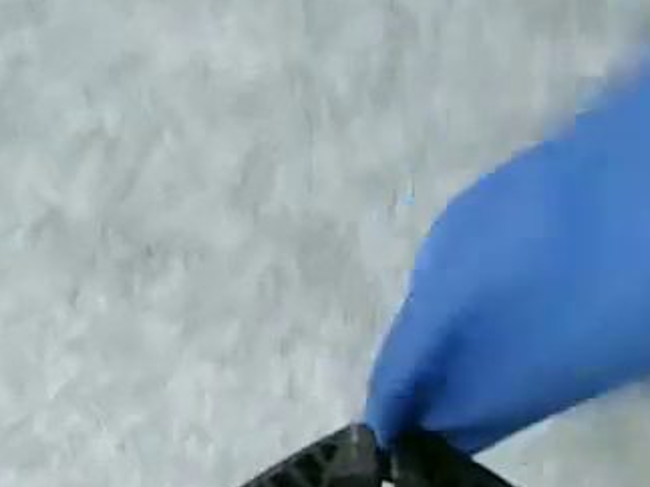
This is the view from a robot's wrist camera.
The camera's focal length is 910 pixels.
the camera and the surface at x=355, y=67 less than 400 millimetres apart? (Y/N)
=> Y
Is it the surface at x=204, y=170 or the surface at x=425, y=479 that's closer to the camera? Reply in plain English.
=> The surface at x=425, y=479 is nearer the lens.
Distance of the surface at x=186, y=286 from the lens? Give it in mm. Reply in plain English.
=> About 244 millimetres.
Which is nearest the camera out of the surface at x=363, y=71 and the surface at x=166, y=415? Reply in plain English.
=> The surface at x=363, y=71 sits closer.
What depth would a depth sensor at the camera report for the surface at x=552, y=97? Give it in mm. Reply in plain English.
=> 194 millimetres.
